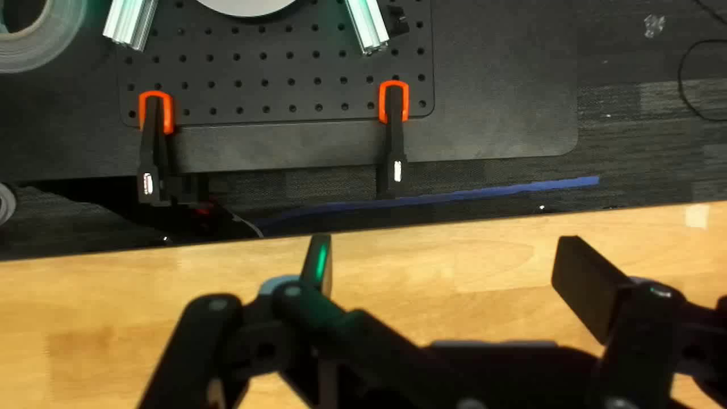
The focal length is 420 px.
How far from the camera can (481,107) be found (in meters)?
0.389

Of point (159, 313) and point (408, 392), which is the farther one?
point (159, 313)

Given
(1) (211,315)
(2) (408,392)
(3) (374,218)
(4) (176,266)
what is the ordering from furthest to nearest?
(3) (374,218), (4) (176,266), (1) (211,315), (2) (408,392)

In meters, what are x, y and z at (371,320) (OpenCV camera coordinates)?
(0.001, 0.026, 0.095)

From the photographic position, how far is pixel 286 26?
0.377m

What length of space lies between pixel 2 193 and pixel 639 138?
1750mm

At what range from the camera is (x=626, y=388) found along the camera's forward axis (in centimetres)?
7.2

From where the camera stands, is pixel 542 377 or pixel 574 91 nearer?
pixel 542 377

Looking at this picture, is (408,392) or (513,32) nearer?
(408,392)

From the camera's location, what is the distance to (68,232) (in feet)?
3.783

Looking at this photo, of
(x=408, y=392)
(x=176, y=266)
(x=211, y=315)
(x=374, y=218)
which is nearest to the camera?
(x=408, y=392)

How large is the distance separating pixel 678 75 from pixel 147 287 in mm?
1407

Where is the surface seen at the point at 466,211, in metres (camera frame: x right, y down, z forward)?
(0.278, 0.013, 1.157)

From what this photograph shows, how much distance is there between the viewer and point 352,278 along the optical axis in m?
0.379

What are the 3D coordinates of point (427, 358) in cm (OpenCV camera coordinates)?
(1.2, 3.0, 8.2)

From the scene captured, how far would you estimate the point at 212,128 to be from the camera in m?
0.378

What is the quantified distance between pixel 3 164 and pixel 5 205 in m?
0.982

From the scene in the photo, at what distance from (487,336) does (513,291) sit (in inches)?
1.89

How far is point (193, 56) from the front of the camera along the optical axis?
375 mm

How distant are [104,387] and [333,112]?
32.9 cm

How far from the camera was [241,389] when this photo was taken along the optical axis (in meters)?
0.109

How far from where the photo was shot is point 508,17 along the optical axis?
0.388 metres

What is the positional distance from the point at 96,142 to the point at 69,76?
0.064 m
